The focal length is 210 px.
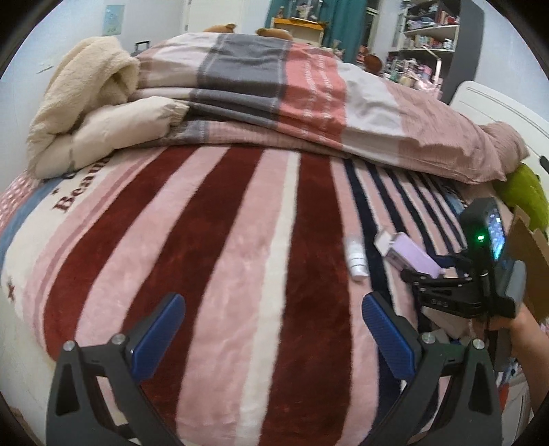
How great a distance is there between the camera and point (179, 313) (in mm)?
99

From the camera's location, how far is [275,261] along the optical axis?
0.24 meters

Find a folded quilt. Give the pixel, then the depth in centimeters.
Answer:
(308, 96), 40.0 centimeters

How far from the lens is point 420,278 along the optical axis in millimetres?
207

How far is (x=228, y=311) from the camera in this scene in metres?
0.19

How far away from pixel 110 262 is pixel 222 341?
0.16 metres

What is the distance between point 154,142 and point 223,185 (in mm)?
219

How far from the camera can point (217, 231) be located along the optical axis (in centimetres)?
25.2

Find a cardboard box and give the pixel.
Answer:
(528,260)

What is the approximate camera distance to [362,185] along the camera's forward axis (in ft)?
1.33

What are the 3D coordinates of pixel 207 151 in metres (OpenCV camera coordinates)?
(-0.135, -0.164, 0.388)

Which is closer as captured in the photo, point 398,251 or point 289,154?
point 398,251

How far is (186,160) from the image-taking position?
35.3 cm

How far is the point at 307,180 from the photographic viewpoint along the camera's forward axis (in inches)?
14.57

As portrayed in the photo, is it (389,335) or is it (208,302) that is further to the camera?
(208,302)

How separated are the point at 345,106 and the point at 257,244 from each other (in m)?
0.41

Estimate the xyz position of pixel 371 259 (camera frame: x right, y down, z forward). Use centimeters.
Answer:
(13.4, 3.7, 26.5)

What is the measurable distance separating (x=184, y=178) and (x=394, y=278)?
0.35 m

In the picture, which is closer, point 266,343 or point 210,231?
point 266,343
